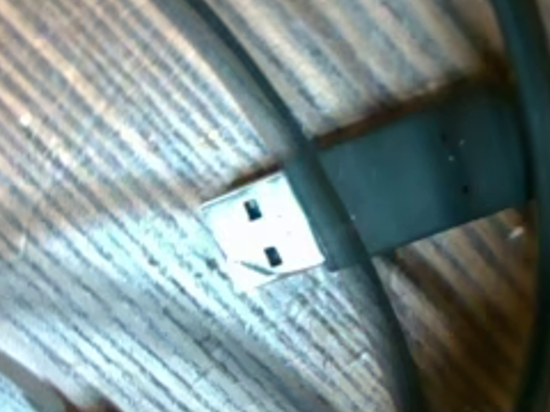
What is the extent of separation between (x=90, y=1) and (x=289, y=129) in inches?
1.07

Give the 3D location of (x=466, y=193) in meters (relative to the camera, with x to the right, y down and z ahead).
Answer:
(0.022, -0.001, 0.082)

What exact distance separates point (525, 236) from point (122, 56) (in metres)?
0.052

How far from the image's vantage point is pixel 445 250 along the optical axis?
8.9 cm

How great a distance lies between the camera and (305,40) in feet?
0.281

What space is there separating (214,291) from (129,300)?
1.3 cm

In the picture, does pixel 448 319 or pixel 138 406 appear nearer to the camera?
pixel 448 319

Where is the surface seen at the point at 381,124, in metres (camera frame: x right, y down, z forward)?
(0.012, -0.009, 0.085)

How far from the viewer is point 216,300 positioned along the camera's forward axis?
0.335 ft

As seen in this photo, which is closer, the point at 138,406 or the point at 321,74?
the point at 321,74

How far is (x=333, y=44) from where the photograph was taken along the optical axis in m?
0.085

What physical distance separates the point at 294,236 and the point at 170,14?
29mm

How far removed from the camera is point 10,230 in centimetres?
10.8

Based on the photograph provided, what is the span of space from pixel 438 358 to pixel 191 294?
3.4 centimetres

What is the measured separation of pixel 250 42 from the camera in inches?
3.45

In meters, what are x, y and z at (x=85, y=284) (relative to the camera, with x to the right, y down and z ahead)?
(-0.025, 0.011, 0.108)

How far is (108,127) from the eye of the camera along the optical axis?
0.097 meters

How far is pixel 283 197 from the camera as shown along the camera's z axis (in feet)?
0.295

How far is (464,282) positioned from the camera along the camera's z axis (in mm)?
90
